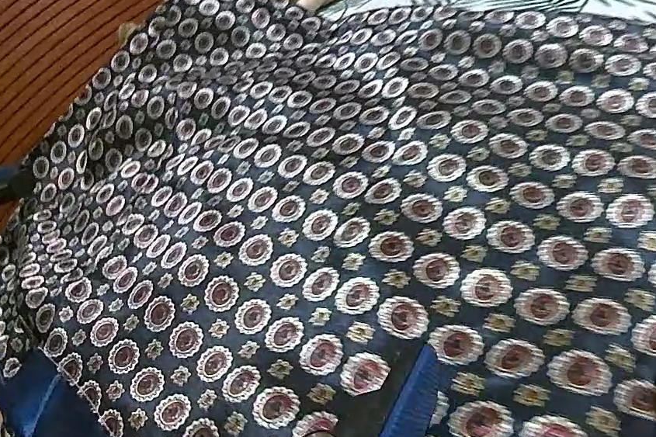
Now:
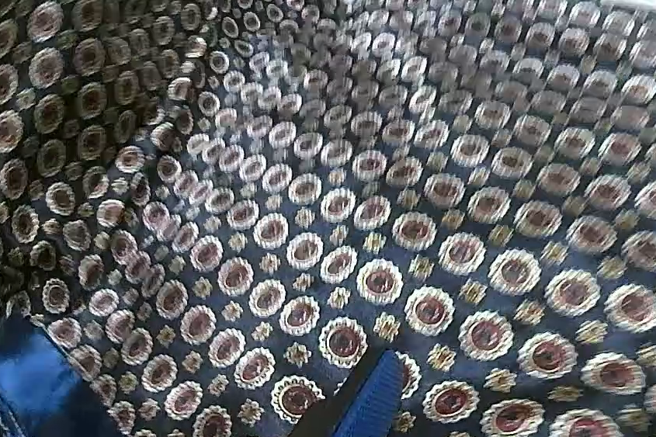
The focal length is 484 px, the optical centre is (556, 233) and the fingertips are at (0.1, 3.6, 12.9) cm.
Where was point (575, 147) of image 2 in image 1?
[549, 163]
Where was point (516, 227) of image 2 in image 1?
[490, 245]
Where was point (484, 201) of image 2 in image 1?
[459, 220]
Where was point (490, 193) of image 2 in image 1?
[465, 213]
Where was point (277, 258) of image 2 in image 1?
[262, 277]
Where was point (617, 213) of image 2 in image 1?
[588, 227]
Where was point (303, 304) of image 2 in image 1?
[288, 324]
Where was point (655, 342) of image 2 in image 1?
[624, 345]
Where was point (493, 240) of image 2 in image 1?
[467, 257]
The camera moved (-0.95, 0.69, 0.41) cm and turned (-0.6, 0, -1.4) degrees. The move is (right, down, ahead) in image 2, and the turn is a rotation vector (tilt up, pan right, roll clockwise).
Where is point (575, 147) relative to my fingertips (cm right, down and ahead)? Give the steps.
Same point in image 1: (549, 163)
Lens distortion: too large to triangulate
Estimated depth ≈ 21.0 cm
Right of the camera = (x - centre x) · depth / focal length = (575 - 556) · 21.0 / 484 = 0.8 cm
Down from the camera = (y - centre y) · depth / focal length = (147 - 233) · 21.0 / 484 = -3.7 cm
From the fingertips = (right, down, depth) - fingertips = (0.8, -3.7, 21.0) - (0.1, 3.6, 12.9) = (0.7, -7.3, 8.1) cm
If I closed now, would that point be between the fingertips? no
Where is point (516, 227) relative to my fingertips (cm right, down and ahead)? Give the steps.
Same point in image 1: (490, 245)
Lens distortion: small
Corrected for the turn = (490, 245) rotated by (0.6, 0, 1.4) degrees = (490, 238)
Disparity in x = 490 - 516 = -26 px
Pixels from centre = 490 - 556 = -66 px
Depth = (focal length · move right - pixels from centre · move ahead) / disparity = (484 · (-0.95) - (-66) · 0.41) / (-26) = (-459.8 - (-27.06)) / (-26) = -432.74 / (-26) = 16.6 cm
Right of the camera = (x - centre x) · depth / focal length = (516 - 556) · 16.6 / 484 = -1.4 cm
Down from the camera = (y - centre y) · depth / focal length = (227 - 233) · 16.6 / 484 = -0.2 cm
From the fingertips = (right, down, depth) - fingertips = (-1.4, -0.2, 16.6) - (0.1, 3.6, 12.9) = (-1.5, -3.8, 3.7) cm
If I closed now, would that point be between the fingertips? no
